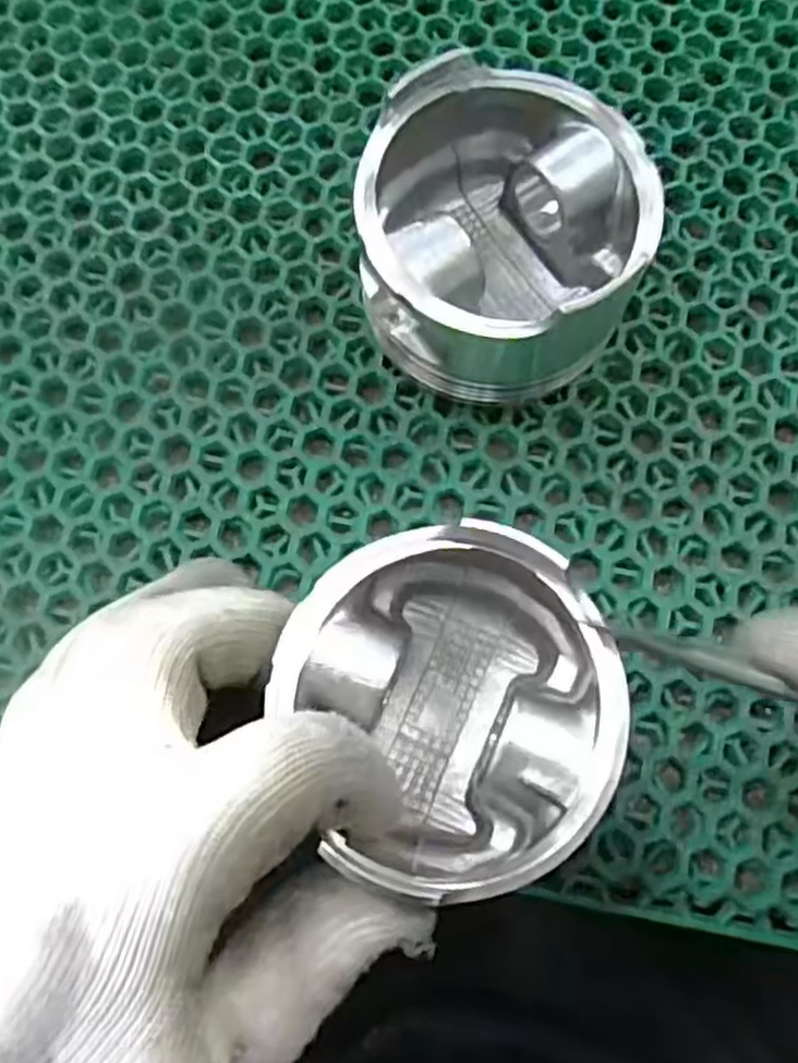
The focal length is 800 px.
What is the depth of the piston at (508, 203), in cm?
22.8
